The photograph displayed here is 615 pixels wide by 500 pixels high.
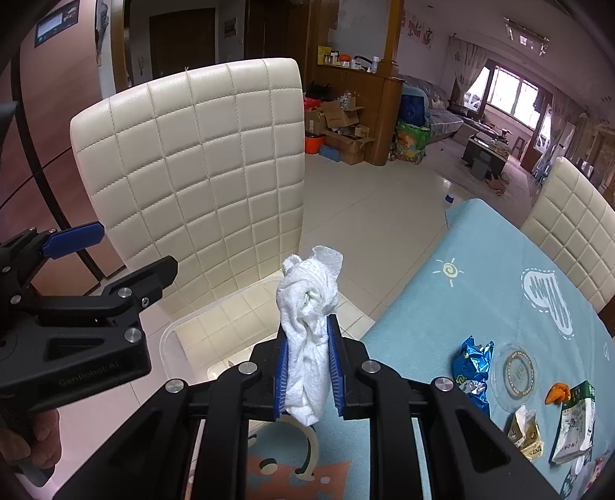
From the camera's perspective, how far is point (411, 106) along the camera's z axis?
2019 mm

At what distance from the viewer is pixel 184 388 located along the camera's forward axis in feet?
0.199

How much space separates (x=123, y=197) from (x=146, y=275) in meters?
0.259

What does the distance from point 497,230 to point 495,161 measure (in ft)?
9.425

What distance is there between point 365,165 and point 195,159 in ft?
6.597

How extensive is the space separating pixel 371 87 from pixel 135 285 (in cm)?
221.0

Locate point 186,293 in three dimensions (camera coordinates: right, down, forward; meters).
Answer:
(-0.255, 0.090, 0.457)

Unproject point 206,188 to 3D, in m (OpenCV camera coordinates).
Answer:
(-0.168, -0.103, 0.366)

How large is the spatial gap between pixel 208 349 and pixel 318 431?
0.405 meters

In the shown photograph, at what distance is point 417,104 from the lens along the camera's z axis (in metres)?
1.994

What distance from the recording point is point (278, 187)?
45.7 centimetres

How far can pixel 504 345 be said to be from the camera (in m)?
0.193

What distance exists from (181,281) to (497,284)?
545 millimetres

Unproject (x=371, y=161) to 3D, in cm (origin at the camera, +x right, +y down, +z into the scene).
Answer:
(60.3, -84.6, 211.6)

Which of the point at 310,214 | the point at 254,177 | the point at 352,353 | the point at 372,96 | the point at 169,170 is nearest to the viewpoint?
the point at 352,353

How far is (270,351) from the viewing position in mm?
86

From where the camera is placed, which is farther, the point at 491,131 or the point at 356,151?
the point at 491,131

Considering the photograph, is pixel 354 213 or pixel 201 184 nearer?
pixel 201 184

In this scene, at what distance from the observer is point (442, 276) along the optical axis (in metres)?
0.260

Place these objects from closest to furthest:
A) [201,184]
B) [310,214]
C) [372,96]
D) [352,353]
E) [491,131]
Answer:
[352,353], [201,184], [310,214], [372,96], [491,131]

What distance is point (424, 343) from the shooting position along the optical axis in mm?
202

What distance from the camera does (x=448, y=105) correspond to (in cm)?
386.9
